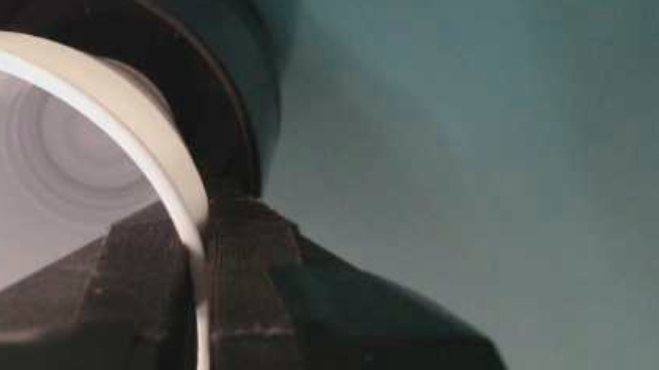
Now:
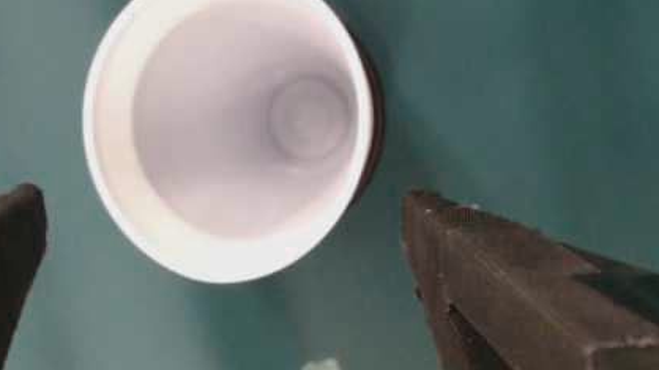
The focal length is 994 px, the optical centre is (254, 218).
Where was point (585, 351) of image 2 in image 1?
on the gripper
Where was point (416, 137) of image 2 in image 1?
[346, 80]
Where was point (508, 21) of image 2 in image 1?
out of view
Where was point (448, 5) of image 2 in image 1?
out of view
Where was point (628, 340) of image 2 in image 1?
on the gripper
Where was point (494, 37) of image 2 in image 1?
out of view
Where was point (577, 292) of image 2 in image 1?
on the gripper
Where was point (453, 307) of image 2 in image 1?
on the gripper
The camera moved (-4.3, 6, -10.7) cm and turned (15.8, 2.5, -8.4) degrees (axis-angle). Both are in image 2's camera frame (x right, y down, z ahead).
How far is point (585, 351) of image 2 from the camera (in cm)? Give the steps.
Match in image 1: it moves with the camera, so can't triangulate
Estimated depth: about 6.9 cm
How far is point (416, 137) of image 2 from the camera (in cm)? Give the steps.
Match in image 1: (346, 80)
Lens distortion: small
With the camera's turn undone = (346, 80) rotated by (-15.8, -2.5, 8.4) degrees = (301, 367)
Parallax in y = 367 - 137 = 230 px
Pixels from centre = 367 - 218 = 149 px
Depth = (focal length * move down - pixels from centre * move ahead) / parallax = (994 * 6 - 149 * (-10.7)) / 230 = (5964 - (-1594.3)) / 230 = 7558.3 / 230 = 32.9 cm
